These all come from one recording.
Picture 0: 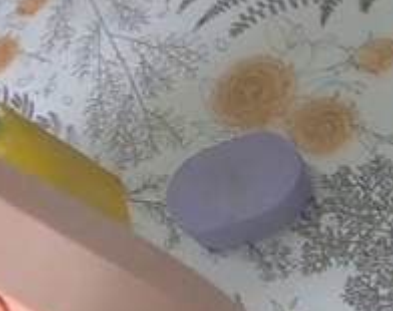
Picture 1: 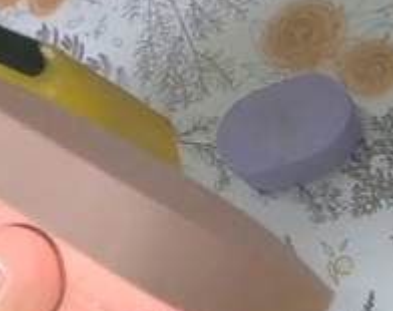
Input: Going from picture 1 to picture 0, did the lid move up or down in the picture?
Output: down
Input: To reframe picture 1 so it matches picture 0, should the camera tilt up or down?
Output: up
